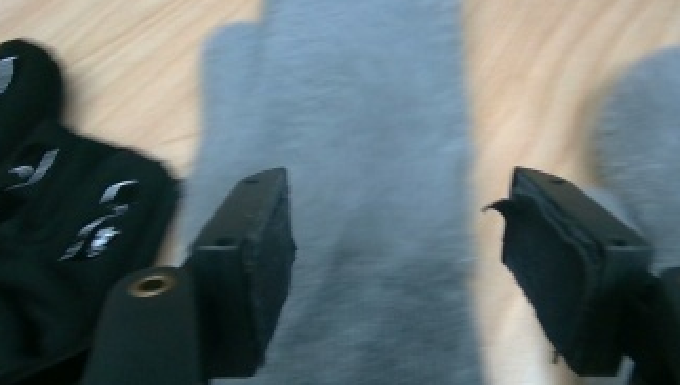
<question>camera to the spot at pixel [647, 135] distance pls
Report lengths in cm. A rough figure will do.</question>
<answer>15 centimeters</answer>
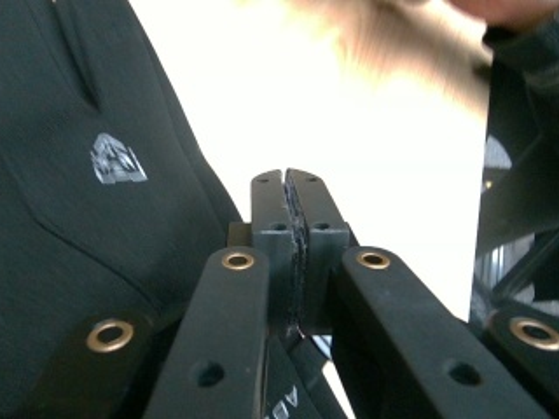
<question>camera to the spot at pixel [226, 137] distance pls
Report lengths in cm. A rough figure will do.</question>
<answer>15 centimeters</answer>
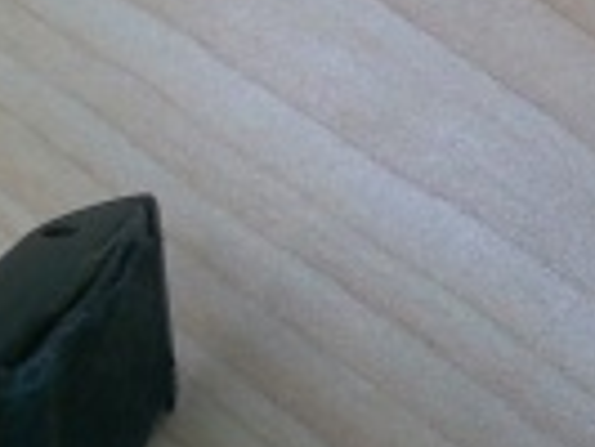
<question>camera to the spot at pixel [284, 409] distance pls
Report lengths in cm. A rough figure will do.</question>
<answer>10 centimeters</answer>
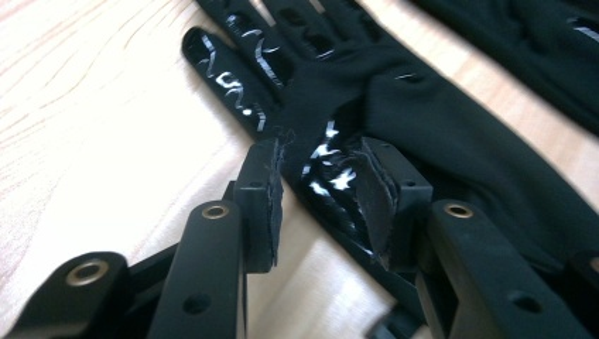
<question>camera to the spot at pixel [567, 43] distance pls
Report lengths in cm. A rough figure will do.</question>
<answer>17 centimeters</answer>
